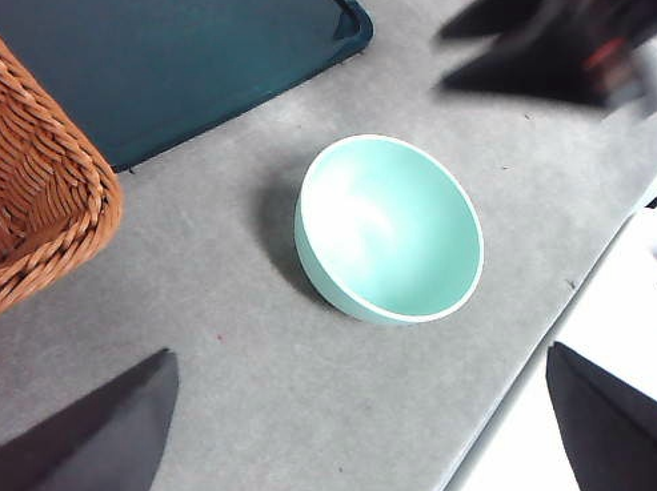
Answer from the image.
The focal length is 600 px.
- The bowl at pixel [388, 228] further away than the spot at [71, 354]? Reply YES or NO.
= YES.
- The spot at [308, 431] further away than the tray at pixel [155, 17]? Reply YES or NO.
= NO.
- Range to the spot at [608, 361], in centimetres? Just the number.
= 45.0
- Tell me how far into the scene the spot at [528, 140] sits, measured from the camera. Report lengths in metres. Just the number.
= 0.522
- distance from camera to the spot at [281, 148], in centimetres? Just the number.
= 41.1
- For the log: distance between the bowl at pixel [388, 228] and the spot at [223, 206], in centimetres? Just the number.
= 11.7
